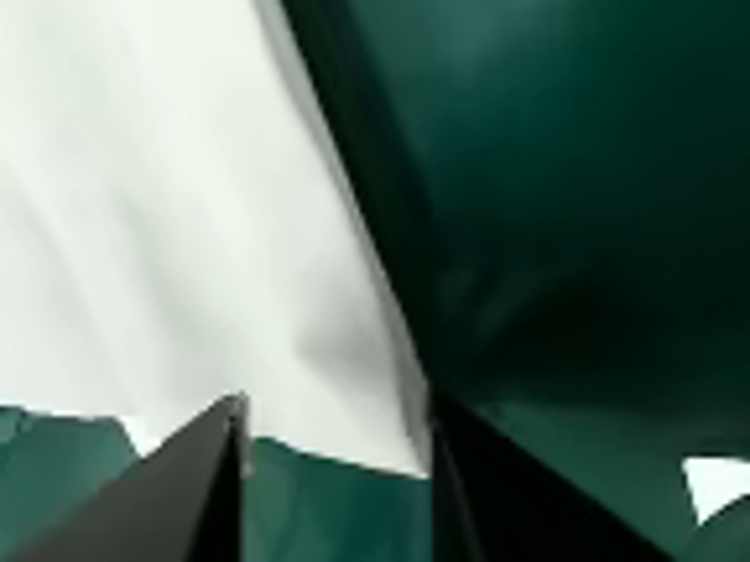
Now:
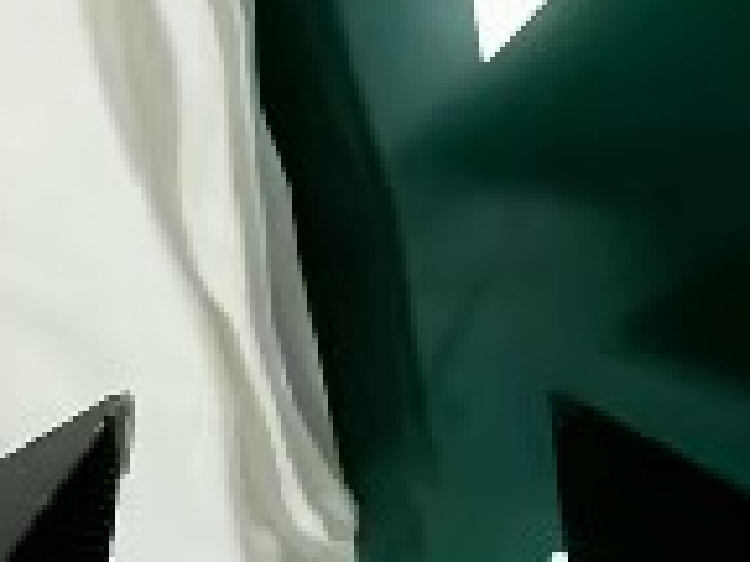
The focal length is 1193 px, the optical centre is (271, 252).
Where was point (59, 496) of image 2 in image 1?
on the gripper
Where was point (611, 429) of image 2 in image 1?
on the gripper
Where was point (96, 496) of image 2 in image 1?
on the gripper
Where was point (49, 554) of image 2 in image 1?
on the gripper
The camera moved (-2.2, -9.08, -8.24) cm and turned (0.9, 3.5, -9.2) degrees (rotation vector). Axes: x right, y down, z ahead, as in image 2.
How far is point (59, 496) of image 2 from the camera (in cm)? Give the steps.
Match in image 1: it moves with the camera, so can't triangulate
Depth ≈ 13.3 cm
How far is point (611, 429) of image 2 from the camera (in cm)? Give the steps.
Match in image 1: it moves with the camera, so can't triangulate
Depth ≈ 15.9 cm
